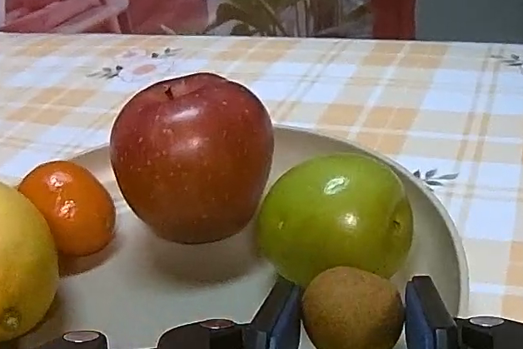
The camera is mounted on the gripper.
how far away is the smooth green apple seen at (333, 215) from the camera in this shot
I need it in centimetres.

about 17.9 centimetres

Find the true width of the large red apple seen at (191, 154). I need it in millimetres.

about 57 millimetres

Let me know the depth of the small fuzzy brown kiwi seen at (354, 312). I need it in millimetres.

about 132 millimetres

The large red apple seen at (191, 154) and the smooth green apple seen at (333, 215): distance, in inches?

about 2.0 inches

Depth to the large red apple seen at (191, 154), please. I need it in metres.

about 0.195 metres

